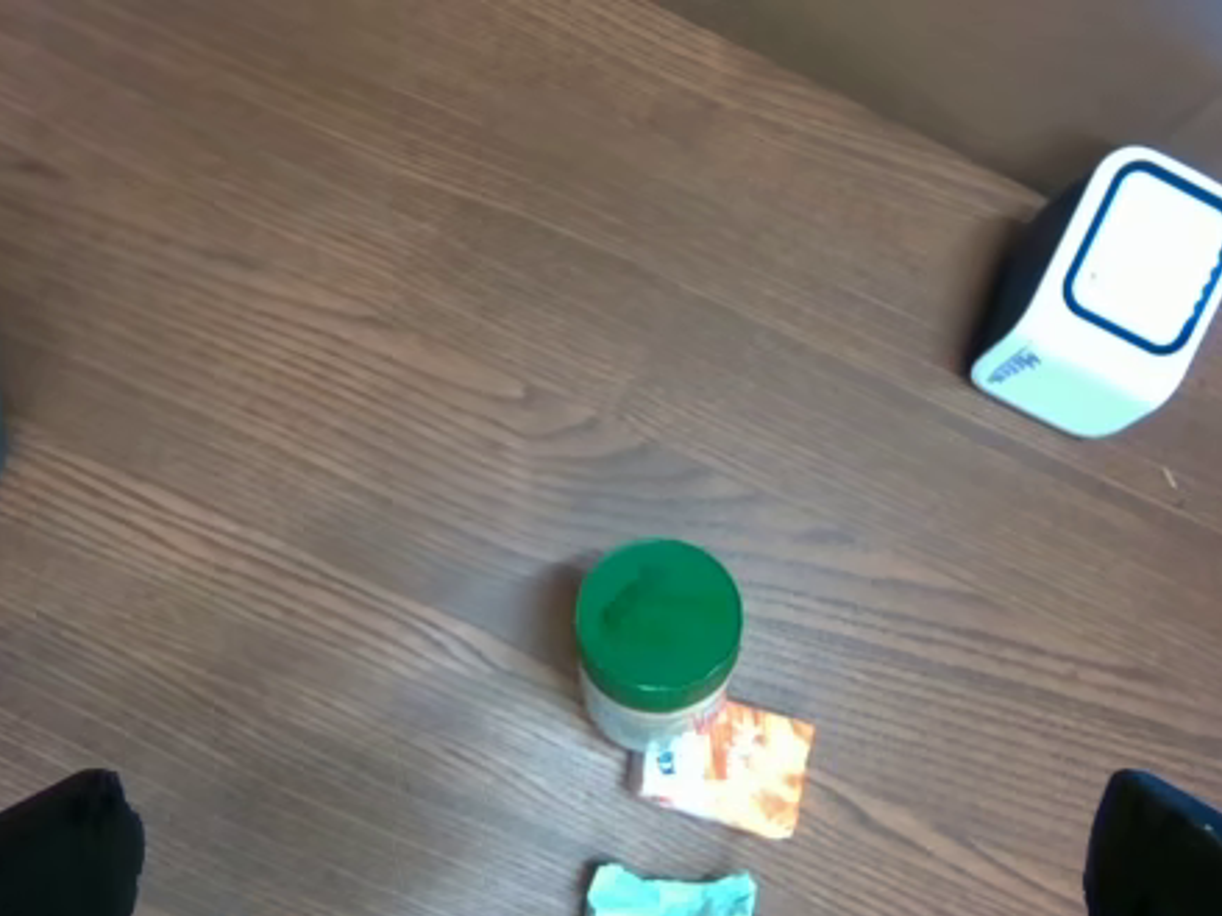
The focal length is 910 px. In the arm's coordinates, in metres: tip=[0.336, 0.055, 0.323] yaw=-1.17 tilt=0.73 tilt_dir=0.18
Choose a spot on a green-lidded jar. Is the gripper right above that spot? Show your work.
Green-lidded jar: pixel (661, 602)
Where the gripper would land: (427, 757)
Offset right in the picture ≈ 0.084 m
Offset up in the picture ≈ 0.061 m
Picture right, in the arm's axes = (cos(yaw), sin(yaw)) = (cos(-1.17), sin(-1.17)) = (0.390, -0.921)
Picture up, in the arm's axes = (-sin(yaw), cos(yaw)) = (0.921, 0.390)
Move = offset right × picture right + offset up × picture up = 0.084 × (0.390, -0.921) + 0.061 × (0.921, 0.390) = (0.089, -0.054) m
New position = tip + move = (0.336, 0.055) + (0.089, -0.054) = (0.425, 0.001) m
Length of the move = √(0.089² + (-0.054)²) = 0.104 m
Lined up (within 0.02 m)? 0.104 ≥ 0.02, so no
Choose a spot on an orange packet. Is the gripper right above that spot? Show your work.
Orange packet: pixel (722, 775)
Where the gripper would land: (427, 757)
Offset right in the picture ≈ 0.129 m
Offset up in the picture ≈ -0.007 m
Picture right, in the arm's axes = (cos(yaw), sin(yaw)) = (cos(-1.17), sin(-1.17)) = (0.390, -0.921)
Picture up, in the arm's axes = (-sin(yaw), cos(yaw)) = (0.921, 0.390)
Move = offset right × picture right + offset up × picture up = 0.129 × (0.390, -0.921) + (-0.007) × (0.921, 0.390) = (0.044, -0.122) m
New position = tip + move = (0.336, 0.055) + (0.044, -0.122) = (0.380, -0.067) m
Length of the move = √(0.044² + (-0.122)²) = 0.130 m
Lined up (within 0.02 m)? 0.130 ≥ 0.02, so no
